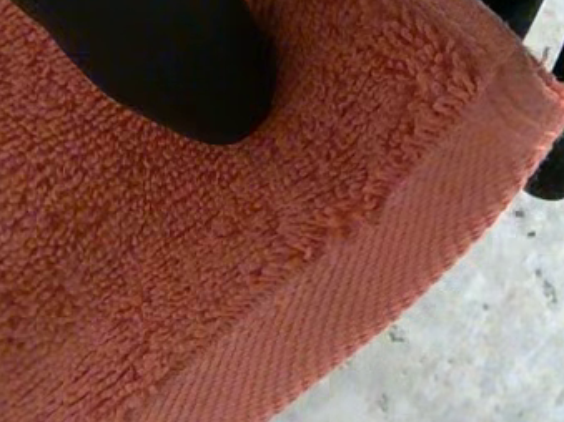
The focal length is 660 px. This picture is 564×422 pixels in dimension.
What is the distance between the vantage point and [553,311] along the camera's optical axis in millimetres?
615

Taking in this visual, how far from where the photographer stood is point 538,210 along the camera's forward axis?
64.2 cm

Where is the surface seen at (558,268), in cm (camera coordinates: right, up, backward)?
(27.4, -5.7, -62.9)

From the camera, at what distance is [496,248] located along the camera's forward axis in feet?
2.027

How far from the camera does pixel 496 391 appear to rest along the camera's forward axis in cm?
57.9

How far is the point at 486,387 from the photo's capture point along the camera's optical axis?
57.7 cm

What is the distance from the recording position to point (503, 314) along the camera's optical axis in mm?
600

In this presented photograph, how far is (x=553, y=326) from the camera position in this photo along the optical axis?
611 millimetres

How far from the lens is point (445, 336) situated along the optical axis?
1.897 feet

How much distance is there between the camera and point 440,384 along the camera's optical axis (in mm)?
566
